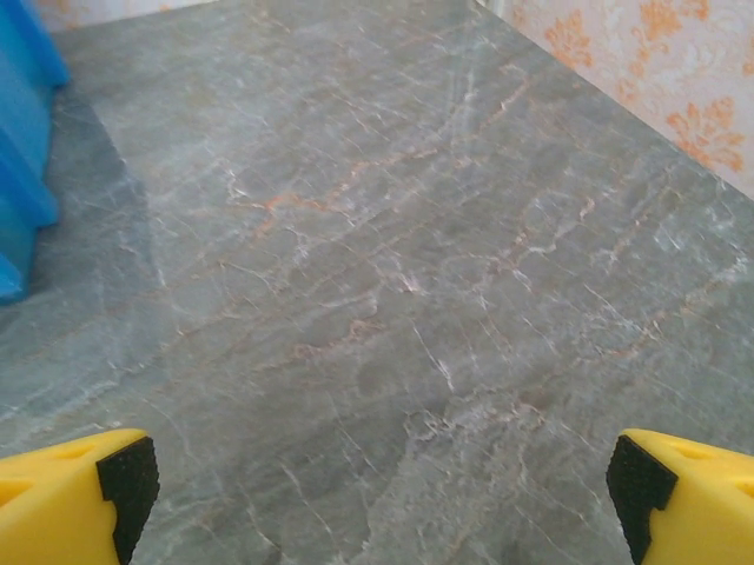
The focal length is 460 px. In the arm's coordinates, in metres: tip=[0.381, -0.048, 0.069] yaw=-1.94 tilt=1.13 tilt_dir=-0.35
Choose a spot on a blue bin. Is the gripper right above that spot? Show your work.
Blue bin: at (32, 67)
Going straight down, the gripper lands at: (393, 514)
Error right in the image ~ -0.198 m
Error up in the image ~ 0.225 m
Image right, in the arm's axes = (cos(yaw), sin(yaw)) = (cos(-1.94), sin(-1.94)) = (-0.361, -0.933)
Image up, in the arm's axes = (-sin(yaw), cos(yaw)) = (0.933, -0.361)
Move = error right * image right + error up * image up = -0.198 * (-0.361, -0.933) + 0.225 * (0.933, -0.361) = (0.281, 0.104) m
Goal = tip + move = (0.381, -0.048) + (0.281, 0.104) = (0.662, 0.056) m
Length of the move = sqrt(0.281**2 + 0.104**2) = 0.300 m
Lined up (within 0.02 m)? 0.300 >= 0.02, so no
